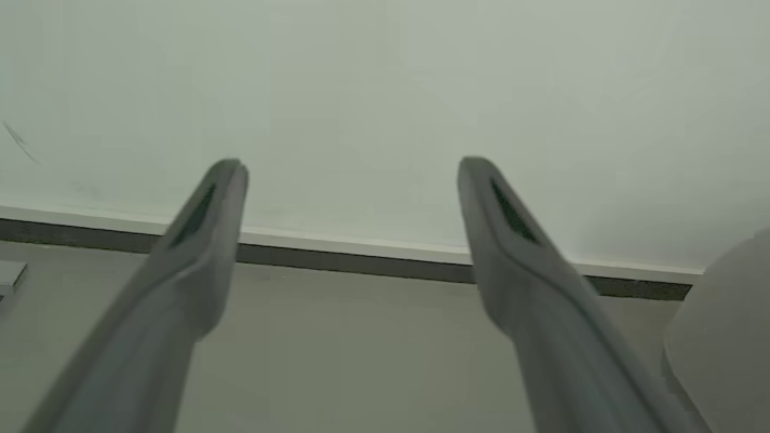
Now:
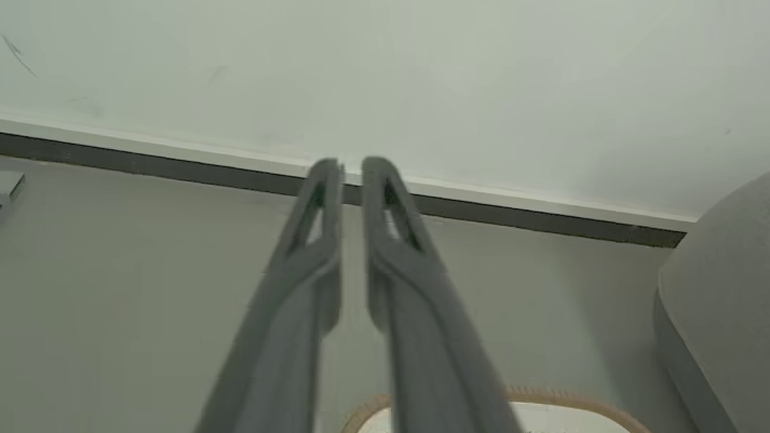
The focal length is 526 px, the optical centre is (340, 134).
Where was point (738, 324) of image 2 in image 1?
[746, 388]
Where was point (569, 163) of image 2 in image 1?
[568, 223]
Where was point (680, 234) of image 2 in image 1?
[686, 287]
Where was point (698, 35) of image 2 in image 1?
[682, 94]
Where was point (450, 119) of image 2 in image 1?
[447, 185]
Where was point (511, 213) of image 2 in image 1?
hidden
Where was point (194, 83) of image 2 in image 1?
[194, 163]
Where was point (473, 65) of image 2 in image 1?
[465, 133]
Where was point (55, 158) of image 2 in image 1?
[57, 241]
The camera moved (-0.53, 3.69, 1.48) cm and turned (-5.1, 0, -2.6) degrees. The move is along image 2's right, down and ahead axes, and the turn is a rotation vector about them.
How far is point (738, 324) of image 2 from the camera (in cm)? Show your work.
Same point in image 1: (746, 388)
Lens distortion: too large to triangulate
Estimated depth ≈ 53.8 cm
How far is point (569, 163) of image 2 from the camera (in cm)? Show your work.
Same point in image 1: (568, 223)
Lens distortion: small
Without the rotation = (568, 223) rotated by (5.1, 0, 2.6) degrees = (562, 186)
Disparity in y = 186 - 163 = 23 px
Pixels from centre = 186 - 134 = 52 px
Depth = (focal length × move down - pixels from centre × move ahead) / disparity = (526 × 3.69 - 52 × 1.48) / 23 = (1940.94 - 76.96) / 23 = 1863.98 / 23 = 81.0 cm
